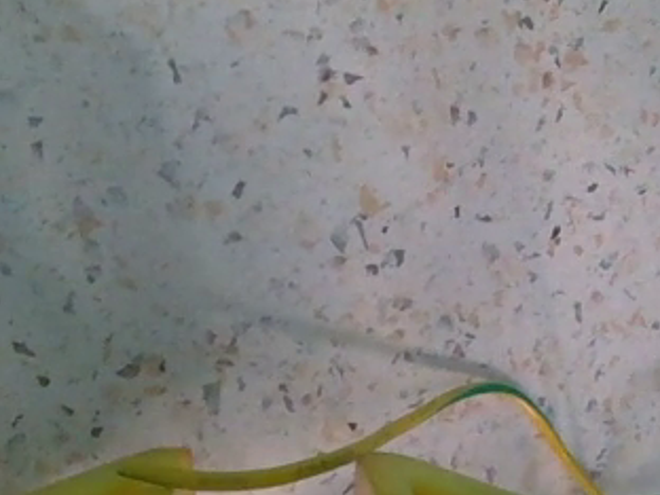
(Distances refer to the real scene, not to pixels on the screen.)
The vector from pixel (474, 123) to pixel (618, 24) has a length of thirty-four millimetres.
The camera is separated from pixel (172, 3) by ninety-nine millimetres.
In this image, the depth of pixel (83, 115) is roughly ninety-five millimetres.
